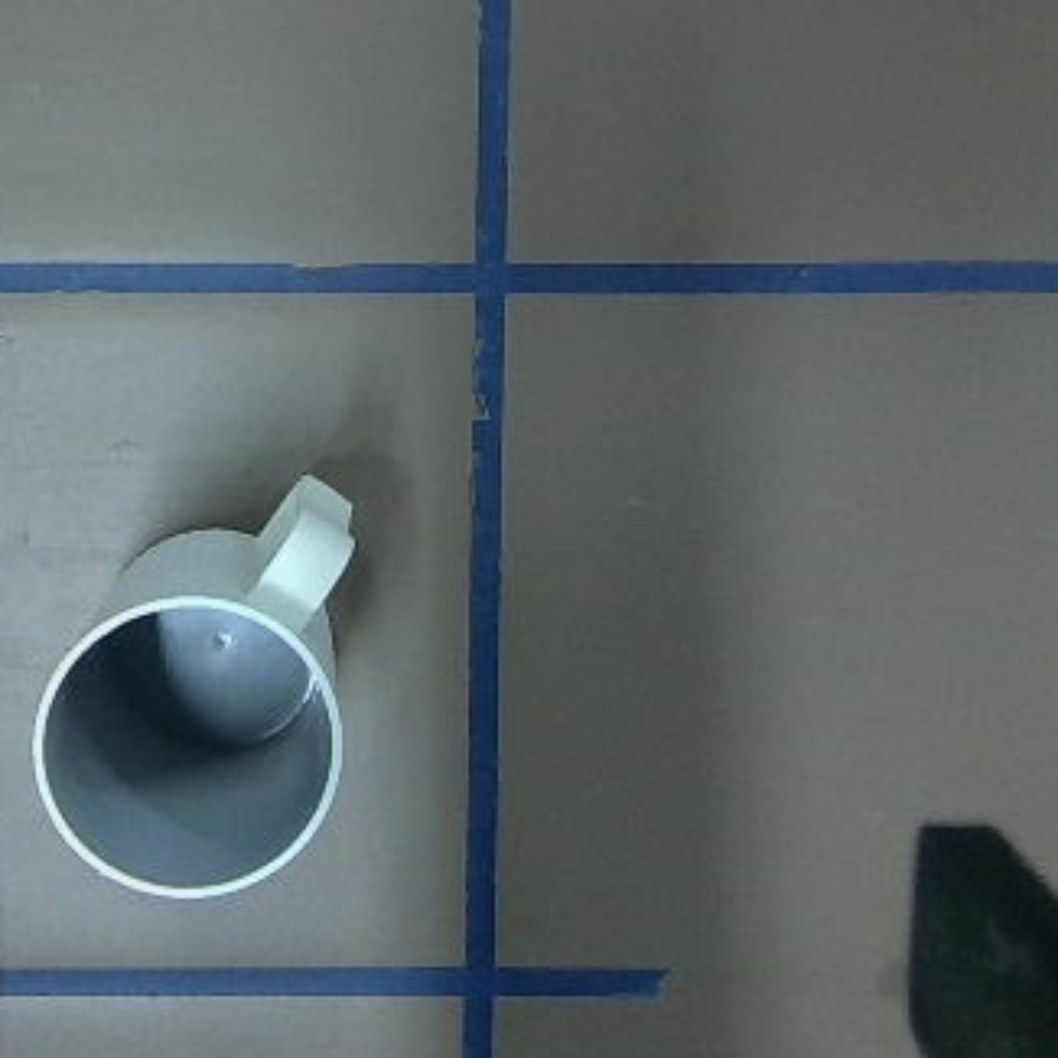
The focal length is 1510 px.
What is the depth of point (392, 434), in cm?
49.3
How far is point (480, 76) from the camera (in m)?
0.481
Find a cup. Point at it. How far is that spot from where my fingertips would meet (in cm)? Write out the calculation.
Where the fingertips would meet: at (441, 858), depth ≈ 16.0 cm
Cup: at (190, 727), depth ≈ 49.9 cm
Forward = object depth - fingertip depth = 49.9 - 16.0 = 33.9 cm
Right of the fingertips ≈ -5.8 cm
Down from the fingertips ≈ 8.0 cm
Distance = √(forward² + right² + down²) = √(33.9² + (-5.8)² + 8.0²) = 35.3 cm
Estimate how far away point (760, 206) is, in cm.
48.5
